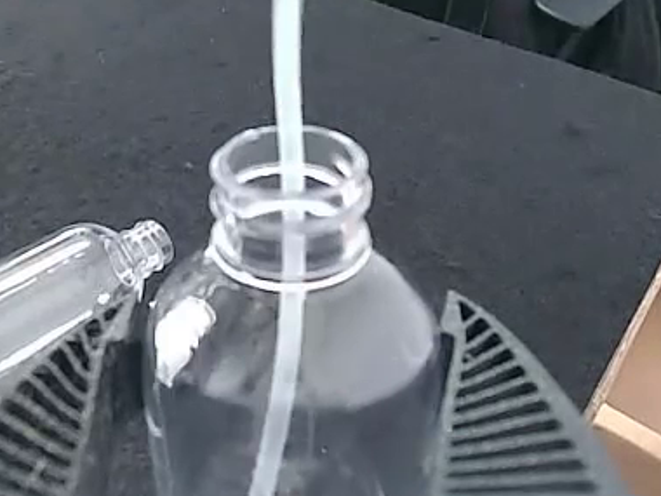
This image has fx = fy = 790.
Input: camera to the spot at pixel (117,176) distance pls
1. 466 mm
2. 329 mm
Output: 2
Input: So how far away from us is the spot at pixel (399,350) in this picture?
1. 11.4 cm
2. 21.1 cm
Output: 1
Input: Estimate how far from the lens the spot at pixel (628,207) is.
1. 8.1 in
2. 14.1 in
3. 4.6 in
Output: 2
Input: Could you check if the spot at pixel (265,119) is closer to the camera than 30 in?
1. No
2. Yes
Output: 2
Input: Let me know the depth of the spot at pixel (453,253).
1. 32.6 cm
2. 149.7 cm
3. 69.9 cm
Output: 1
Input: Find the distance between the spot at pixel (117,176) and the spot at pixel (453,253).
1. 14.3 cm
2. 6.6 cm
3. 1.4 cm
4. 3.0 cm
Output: 1
